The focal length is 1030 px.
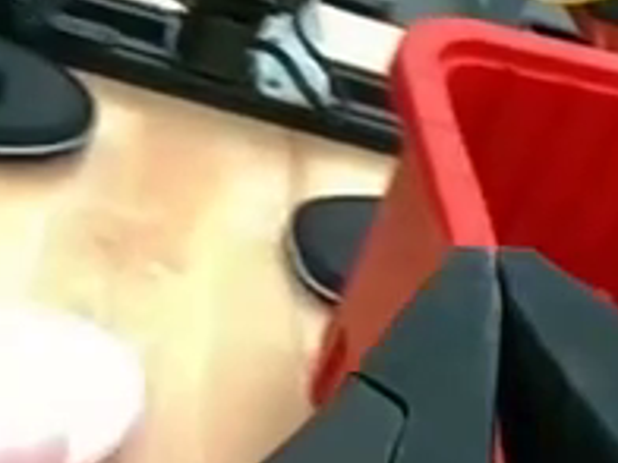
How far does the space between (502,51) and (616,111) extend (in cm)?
7.0

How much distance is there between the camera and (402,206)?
1.409ft

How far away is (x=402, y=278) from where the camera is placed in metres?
0.422

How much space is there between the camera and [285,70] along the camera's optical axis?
715 millimetres

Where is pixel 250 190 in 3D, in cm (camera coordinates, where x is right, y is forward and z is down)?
(-3.5, 64.8, -2.6)

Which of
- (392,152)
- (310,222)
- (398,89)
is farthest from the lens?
(392,152)

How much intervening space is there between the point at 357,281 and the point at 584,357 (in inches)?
16.22

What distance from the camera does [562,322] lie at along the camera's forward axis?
0.283 ft

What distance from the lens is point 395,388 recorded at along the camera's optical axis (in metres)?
0.074

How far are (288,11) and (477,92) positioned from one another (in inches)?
10.44

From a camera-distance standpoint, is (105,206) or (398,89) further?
(105,206)

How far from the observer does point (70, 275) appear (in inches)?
21.36

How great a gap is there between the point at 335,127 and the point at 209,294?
19.5 cm

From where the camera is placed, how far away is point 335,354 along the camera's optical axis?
0.511 metres

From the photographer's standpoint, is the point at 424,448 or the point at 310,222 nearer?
the point at 424,448

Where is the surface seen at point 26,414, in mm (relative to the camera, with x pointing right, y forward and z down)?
(-109, 419, 70)

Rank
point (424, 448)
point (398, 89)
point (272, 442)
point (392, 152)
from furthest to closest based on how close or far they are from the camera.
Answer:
point (392, 152)
point (272, 442)
point (398, 89)
point (424, 448)

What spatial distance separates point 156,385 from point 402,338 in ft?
1.451

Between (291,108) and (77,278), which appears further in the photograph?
(291,108)

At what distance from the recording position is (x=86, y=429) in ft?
1.486

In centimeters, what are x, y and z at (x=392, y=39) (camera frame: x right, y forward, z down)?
(7.1, 85.0, -16.1)

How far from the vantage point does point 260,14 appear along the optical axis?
2.212 ft

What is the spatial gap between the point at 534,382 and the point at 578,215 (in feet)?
1.497
